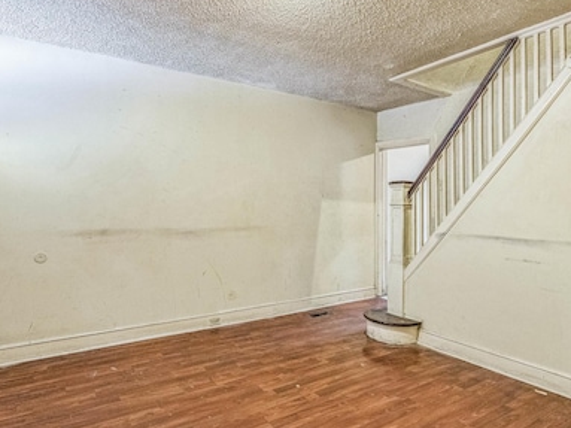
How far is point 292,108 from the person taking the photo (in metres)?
4.47

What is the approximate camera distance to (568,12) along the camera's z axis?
242cm

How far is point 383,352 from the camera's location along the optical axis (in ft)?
10.7

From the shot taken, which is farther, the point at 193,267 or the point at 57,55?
the point at 193,267

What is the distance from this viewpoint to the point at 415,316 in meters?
3.49

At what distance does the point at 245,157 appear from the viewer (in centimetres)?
417

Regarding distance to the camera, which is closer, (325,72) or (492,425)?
(492,425)

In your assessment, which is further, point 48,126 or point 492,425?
point 48,126

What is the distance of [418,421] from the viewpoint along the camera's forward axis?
2.20 metres

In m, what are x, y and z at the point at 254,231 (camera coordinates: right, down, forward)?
(-0.34, 0.19, 4.24)

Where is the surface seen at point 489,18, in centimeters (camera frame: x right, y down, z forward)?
(145, -139, 255)

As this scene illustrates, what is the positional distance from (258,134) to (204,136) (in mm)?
636

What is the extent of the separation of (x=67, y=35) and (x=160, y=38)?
715 millimetres

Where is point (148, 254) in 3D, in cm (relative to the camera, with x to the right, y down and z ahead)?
(-130, 38, 363)

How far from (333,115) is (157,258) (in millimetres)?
2775

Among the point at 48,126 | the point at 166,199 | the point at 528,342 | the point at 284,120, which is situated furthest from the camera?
the point at 284,120

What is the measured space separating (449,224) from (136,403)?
2718mm

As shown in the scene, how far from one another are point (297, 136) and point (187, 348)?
2624mm

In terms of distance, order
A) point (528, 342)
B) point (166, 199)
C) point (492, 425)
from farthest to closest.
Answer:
point (166, 199), point (528, 342), point (492, 425)

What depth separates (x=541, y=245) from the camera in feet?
8.50

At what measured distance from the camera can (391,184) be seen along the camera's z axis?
3666 millimetres

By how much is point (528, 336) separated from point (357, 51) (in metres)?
2.59

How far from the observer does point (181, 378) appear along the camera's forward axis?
9.28 feet
